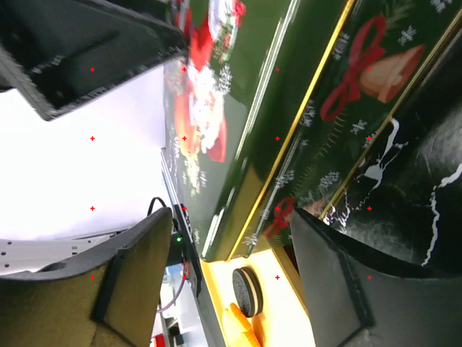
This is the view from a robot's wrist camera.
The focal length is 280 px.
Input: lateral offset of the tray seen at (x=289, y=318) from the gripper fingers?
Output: right: 4.4 cm
